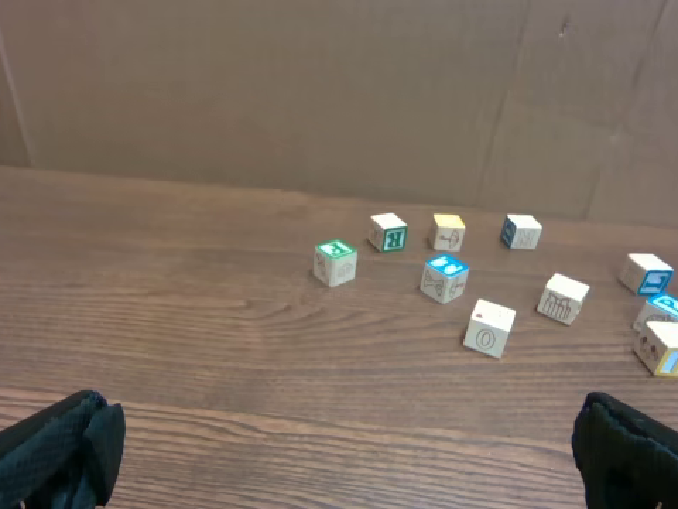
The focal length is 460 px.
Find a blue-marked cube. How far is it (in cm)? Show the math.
Location: (647, 273)
Opposite edges: (636, 293), (654, 256)
Span in pixels = sqrt((654 - 636)^2 + (293 - 256)^2) = 41 px
Real span ≈ 4.1 cm
Depth = focal length * real span / span in pixels = 460 * 4.1 / 41 = 46.0 cm
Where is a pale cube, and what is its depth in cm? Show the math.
Location: (490, 324)
Opposite edges: (481, 351), (497, 304)
Span in pixels = sqrt((497 - 481)^2 + (351 - 304)^2) = 50 px
Real span ≈ 4.0 cm
Depth = focal length * real span / span in pixels = 460 * 4.0 / 50 = 36.8 cm
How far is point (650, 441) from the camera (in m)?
0.072
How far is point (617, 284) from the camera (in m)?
0.474
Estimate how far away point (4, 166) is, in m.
0.633
